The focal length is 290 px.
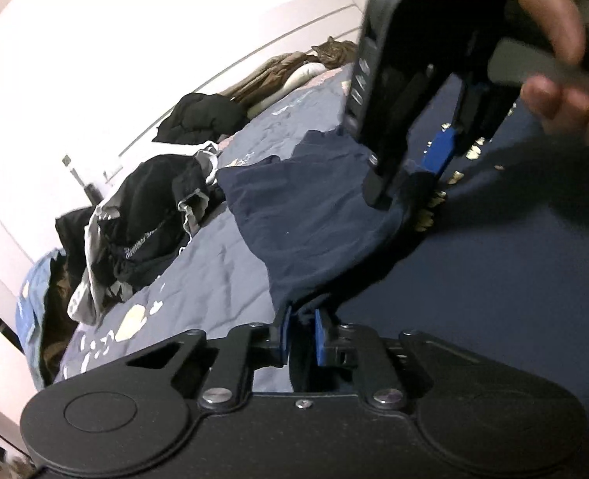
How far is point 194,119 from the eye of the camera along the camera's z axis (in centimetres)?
114.0

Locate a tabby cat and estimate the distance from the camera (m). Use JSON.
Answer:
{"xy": [335, 52], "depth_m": 1.128}

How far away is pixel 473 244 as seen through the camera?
13.1 cm

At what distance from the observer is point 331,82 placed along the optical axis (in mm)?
850

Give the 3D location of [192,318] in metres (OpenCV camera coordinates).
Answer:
(-0.090, 0.069, 0.238)

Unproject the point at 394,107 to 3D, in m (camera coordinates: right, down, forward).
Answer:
(0.044, -0.058, 0.113)

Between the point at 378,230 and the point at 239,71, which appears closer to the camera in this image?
the point at 378,230

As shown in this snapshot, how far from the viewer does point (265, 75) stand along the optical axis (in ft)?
3.852

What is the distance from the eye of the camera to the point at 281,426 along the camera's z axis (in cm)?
5.0

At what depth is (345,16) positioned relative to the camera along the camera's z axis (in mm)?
1373

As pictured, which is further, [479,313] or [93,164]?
[93,164]

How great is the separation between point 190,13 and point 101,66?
60.3 cm

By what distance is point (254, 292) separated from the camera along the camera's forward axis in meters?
0.214

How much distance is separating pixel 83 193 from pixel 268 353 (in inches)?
75.33

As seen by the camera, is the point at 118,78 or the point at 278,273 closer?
the point at 278,273

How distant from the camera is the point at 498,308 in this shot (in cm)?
9.8

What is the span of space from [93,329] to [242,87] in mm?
1136

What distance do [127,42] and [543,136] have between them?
6.120 feet
